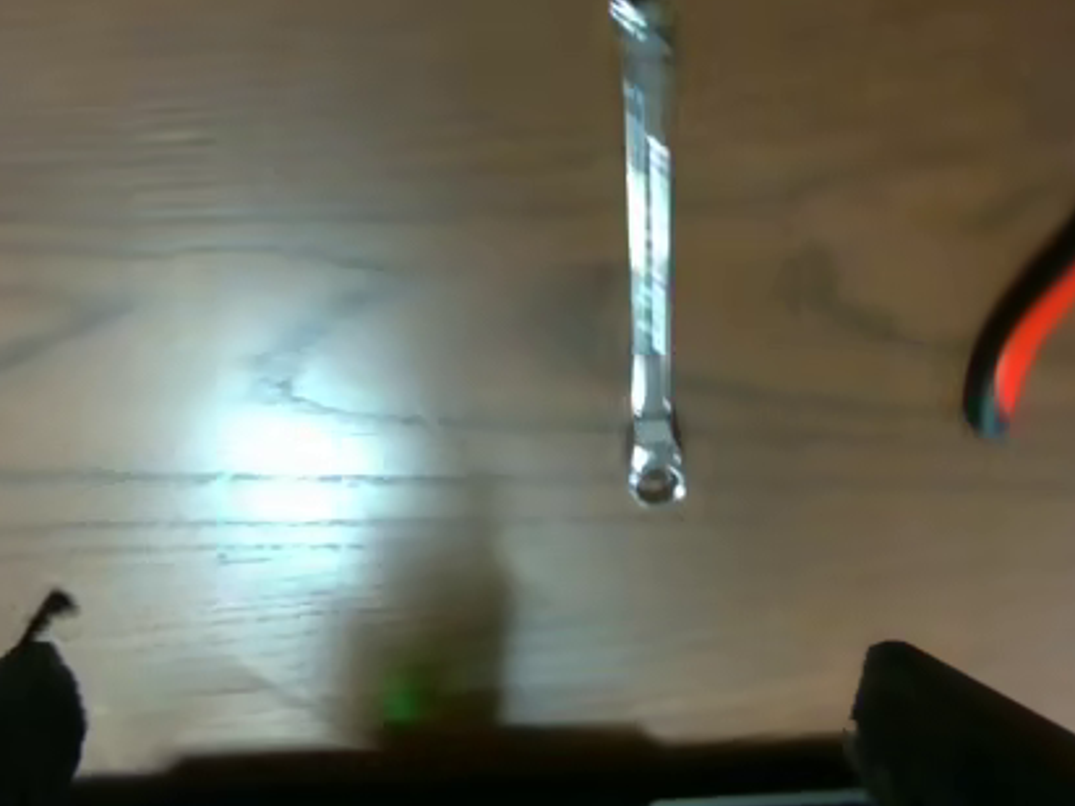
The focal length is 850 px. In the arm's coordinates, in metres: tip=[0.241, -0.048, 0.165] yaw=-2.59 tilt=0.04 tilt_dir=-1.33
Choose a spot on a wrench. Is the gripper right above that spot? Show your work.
Wrench: at (648, 228)
Going straight down, the gripper lands at: (455, 295)
Offset right in the image ≈ 0.056 m
Offset up in the image ≈ 0.022 m
Image right, in the arm's axes = (cos(yaw), sin(yaw)) = (cos(-2.59), sin(-2.59)) = (-0.852, -0.524)
Image up, in the arm's axes = (-sin(yaw), cos(yaw)) = (0.524, -0.852)
Move = offset right * image right + offset up * image up = 0.056 * (-0.852, -0.524) + 0.022 * (0.524, -0.852) = (-0.036, -0.048) m
Goal = tip + move = (0.241, -0.048) + (-0.036, -0.048) = (0.205, -0.096) m
Length of the move = sqrt((-0.036)^2 + (-0.048)^2) = 0.060 m
Lined up (within 0.02 m)? 0.060 >= 0.02, so no
